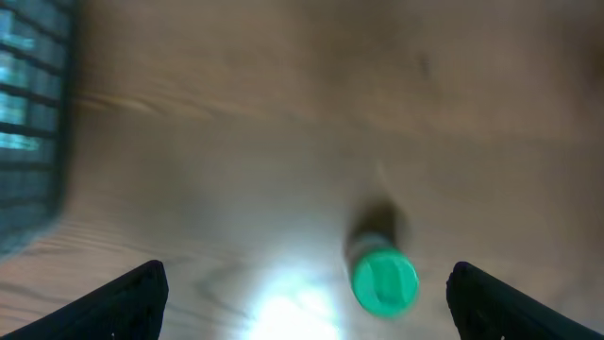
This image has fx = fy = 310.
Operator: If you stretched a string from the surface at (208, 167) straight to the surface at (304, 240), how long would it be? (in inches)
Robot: 5.9 inches
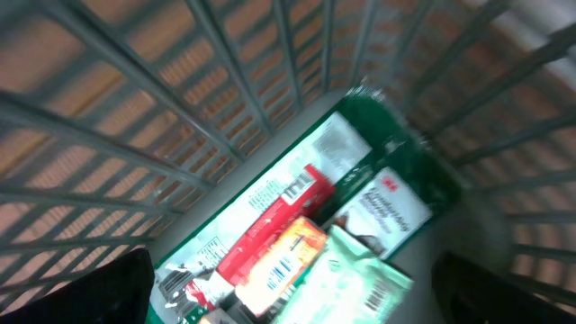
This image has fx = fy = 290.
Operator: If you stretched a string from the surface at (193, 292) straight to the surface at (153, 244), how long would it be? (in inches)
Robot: 2.2 inches
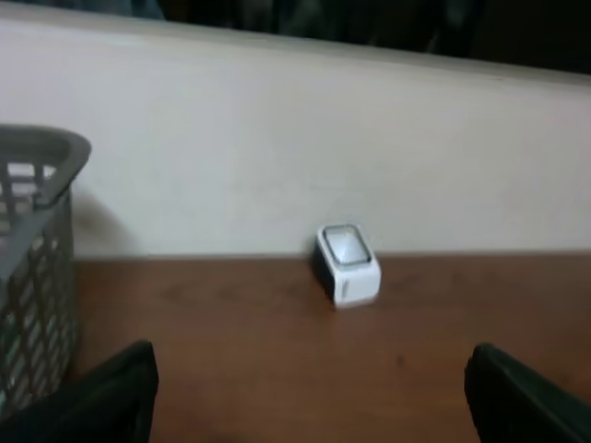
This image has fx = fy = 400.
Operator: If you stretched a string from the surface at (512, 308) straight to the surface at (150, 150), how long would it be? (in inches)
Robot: 26.7 inches
